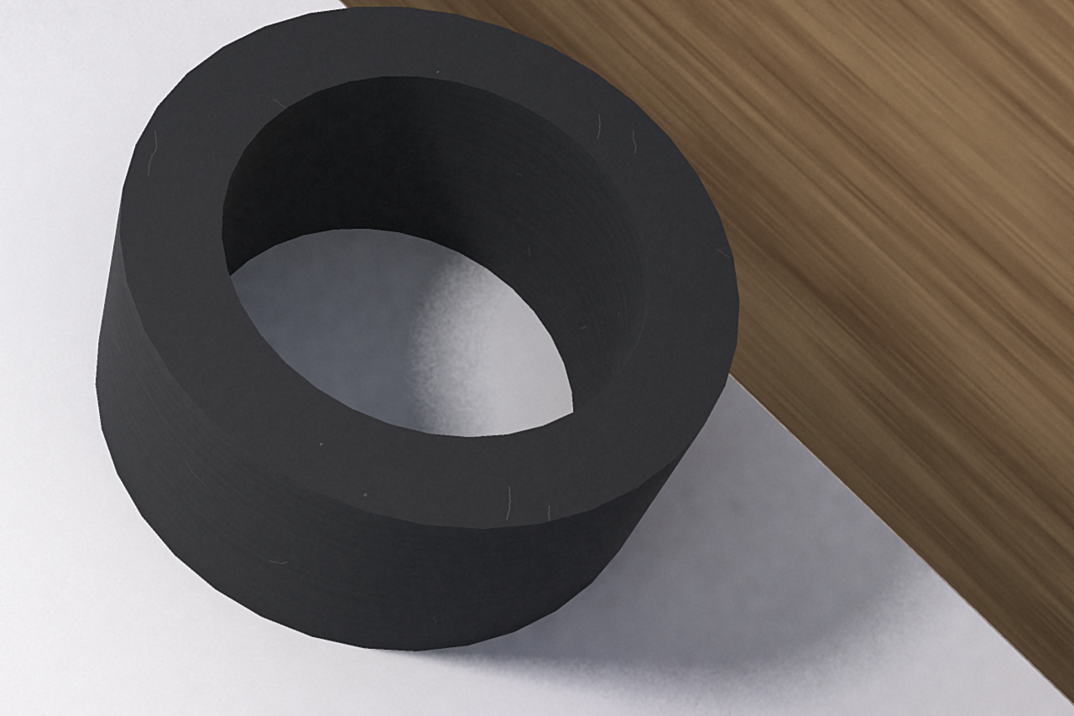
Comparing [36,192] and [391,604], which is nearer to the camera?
[391,604]

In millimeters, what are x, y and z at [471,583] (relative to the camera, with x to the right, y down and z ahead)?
(-11, 38, 325)

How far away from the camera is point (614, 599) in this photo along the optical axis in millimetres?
362

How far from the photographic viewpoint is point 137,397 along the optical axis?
32.4 centimetres

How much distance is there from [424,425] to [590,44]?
0.529 m

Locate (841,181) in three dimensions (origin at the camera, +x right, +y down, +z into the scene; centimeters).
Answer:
(12.8, -7.4, 81.1)

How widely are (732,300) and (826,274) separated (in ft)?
1.672

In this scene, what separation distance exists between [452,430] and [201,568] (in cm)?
5.9

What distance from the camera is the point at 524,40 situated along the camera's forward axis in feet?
1.201

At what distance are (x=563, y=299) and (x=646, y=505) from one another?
0.055 m

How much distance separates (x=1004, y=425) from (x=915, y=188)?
0.370 ft

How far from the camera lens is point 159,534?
34.3 centimetres

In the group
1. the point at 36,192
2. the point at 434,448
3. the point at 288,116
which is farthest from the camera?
the point at 36,192

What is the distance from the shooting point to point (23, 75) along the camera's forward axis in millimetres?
390

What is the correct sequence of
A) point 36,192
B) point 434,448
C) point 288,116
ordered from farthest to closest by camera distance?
point 36,192 → point 288,116 → point 434,448

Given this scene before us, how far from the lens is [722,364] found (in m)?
0.338

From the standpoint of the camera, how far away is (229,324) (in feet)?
1.032

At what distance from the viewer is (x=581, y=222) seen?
0.367m

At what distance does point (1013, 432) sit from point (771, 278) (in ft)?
0.424

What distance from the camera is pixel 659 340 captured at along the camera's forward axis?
1.104ft

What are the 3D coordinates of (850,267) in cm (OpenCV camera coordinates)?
(13.5, -3.9, 83.4)

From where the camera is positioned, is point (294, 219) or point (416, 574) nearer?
point (416, 574)
